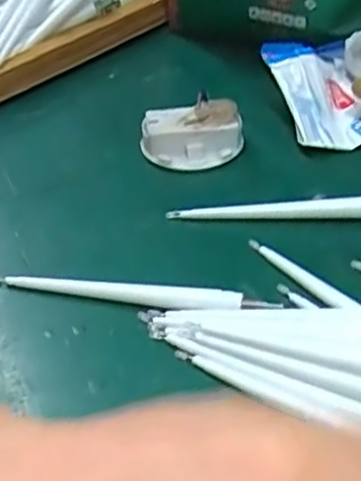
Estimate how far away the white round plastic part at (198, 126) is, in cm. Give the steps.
Endpoints: (141, 131), (242, 131)
Actual span ≈ 6.2 cm
Apparent span = 242 - 141 = 101 px
Focal length ≈ 650 px
Depth = focal length · actual span / apparent span = 650 · 6.2 / 101 = 39.9 cm
